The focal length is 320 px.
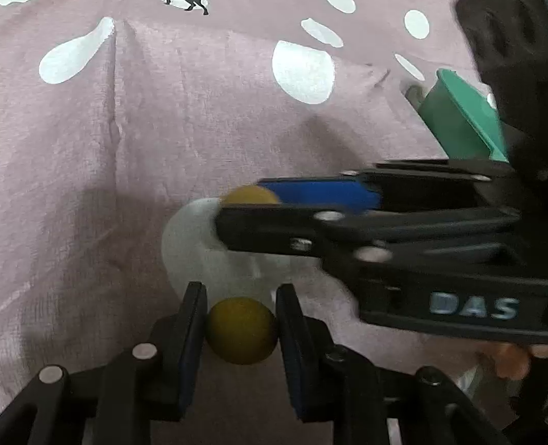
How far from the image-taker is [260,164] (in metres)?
0.195

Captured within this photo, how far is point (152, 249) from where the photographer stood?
0.132m

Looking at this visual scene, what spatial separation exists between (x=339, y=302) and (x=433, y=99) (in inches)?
9.56

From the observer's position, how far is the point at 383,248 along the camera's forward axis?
7.4cm

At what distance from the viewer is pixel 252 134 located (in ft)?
0.676

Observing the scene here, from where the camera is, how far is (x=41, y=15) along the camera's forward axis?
0.176 metres

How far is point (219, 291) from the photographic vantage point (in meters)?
0.142

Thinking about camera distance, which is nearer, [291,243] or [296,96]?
[291,243]

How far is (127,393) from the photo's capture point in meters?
0.059

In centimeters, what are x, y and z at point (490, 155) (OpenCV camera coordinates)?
(18.6, -5.5, 21.8)

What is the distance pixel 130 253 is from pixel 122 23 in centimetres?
17.3

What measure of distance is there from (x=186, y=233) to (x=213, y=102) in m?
0.102

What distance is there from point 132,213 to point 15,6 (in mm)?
276

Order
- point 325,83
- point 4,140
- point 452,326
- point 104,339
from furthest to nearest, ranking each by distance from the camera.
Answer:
point 325,83 > point 4,140 > point 104,339 > point 452,326

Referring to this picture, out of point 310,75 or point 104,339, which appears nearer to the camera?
point 104,339

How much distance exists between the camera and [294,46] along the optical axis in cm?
25.0

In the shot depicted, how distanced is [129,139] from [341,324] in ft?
0.482

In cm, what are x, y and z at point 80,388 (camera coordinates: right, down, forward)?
(-4.8, 4.3, 6.1)

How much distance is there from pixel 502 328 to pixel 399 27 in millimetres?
697

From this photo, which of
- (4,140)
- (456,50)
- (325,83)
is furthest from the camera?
(456,50)

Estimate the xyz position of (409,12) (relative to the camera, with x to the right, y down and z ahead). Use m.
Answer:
(0.314, -0.459, 0.537)

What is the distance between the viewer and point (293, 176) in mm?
203

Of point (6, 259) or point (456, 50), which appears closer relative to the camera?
point (6, 259)
